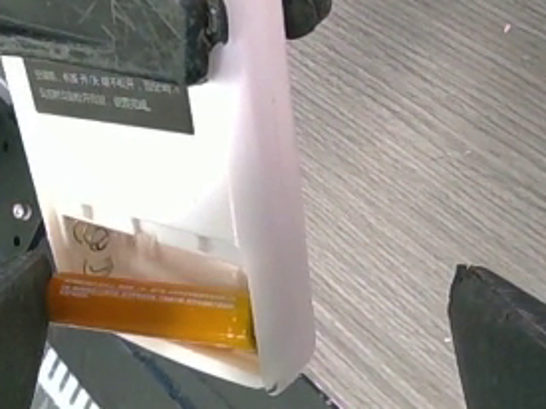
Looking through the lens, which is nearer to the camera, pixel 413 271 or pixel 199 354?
pixel 199 354

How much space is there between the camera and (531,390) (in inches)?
4.23

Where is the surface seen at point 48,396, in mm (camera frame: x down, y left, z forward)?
(110, 130, 449)

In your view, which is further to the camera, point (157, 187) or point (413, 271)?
point (413, 271)

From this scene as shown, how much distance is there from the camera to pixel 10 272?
13.2 centimetres

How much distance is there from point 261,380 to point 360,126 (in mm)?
215

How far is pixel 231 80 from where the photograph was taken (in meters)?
0.105

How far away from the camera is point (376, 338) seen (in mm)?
331

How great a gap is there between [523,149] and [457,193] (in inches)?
1.21

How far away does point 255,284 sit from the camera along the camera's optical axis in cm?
12.2

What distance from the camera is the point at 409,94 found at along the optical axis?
0.319 metres

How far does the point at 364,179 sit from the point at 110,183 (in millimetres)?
212

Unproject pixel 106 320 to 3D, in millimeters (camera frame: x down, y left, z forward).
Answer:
(21, 30, 139)

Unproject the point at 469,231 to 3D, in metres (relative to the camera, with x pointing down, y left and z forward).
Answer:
(0.010, -0.077, 0.307)

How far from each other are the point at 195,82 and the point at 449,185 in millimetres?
225

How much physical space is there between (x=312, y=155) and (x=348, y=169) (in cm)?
1.9

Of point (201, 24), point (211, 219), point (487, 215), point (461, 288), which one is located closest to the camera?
point (201, 24)

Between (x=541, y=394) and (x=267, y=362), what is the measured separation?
4.4 cm

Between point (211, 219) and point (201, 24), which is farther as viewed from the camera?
point (211, 219)

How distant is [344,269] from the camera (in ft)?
1.112

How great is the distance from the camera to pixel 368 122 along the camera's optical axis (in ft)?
1.082

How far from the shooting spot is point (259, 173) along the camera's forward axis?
4.44 inches

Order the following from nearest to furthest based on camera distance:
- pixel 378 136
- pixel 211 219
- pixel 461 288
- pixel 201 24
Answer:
1. pixel 201 24
2. pixel 211 219
3. pixel 461 288
4. pixel 378 136
